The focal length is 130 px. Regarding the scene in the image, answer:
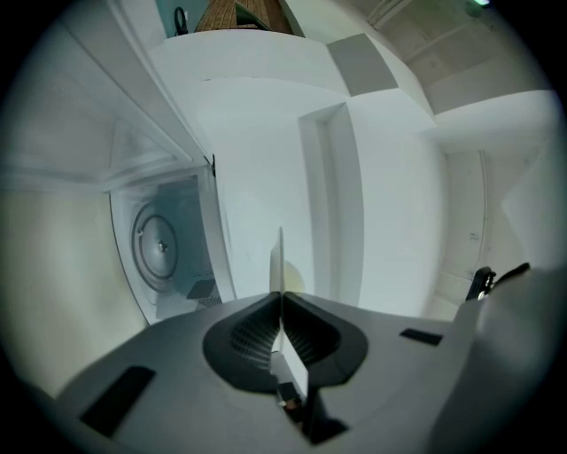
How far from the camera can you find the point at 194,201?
401mm

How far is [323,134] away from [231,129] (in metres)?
0.425

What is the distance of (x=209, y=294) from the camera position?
0.304 metres

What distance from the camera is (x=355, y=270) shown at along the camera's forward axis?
0.539 meters

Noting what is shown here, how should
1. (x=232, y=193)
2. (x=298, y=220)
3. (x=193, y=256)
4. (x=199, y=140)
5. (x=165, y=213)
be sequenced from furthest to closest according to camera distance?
(x=298, y=220) → (x=232, y=193) → (x=193, y=256) → (x=165, y=213) → (x=199, y=140)

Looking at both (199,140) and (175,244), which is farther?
(175,244)

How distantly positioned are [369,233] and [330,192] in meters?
0.254

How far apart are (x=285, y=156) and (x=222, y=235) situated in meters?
0.453

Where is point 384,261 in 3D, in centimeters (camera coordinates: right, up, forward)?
(45.3, -15.8, 51.3)

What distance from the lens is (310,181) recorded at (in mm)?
568

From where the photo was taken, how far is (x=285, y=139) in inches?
20.40

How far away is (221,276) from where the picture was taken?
0.732ft

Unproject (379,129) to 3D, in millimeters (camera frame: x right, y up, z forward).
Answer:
(407, 414, 421)

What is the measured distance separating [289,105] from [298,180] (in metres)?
0.323

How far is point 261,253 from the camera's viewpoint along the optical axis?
0.541 metres

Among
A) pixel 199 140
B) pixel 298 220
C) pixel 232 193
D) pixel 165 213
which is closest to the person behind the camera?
pixel 199 140

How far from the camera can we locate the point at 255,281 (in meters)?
0.547

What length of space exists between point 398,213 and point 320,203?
0.357 metres

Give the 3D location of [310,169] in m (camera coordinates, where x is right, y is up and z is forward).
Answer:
(0.119, 0.252, 0.563)

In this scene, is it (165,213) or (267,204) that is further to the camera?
(267,204)

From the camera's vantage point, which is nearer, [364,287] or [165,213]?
[165,213]

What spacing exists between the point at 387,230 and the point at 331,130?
524mm

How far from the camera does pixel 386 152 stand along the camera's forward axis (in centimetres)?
43.9
